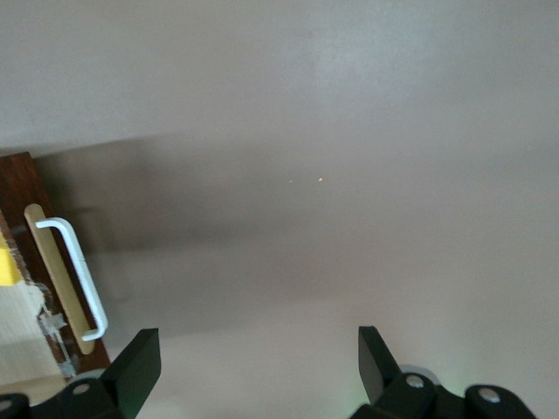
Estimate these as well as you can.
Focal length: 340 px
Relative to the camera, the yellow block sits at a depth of 0.388 m.
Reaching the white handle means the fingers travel 0.250 m left, 0.019 m up and 0.235 m forward.
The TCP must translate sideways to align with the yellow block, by 0.301 m left.
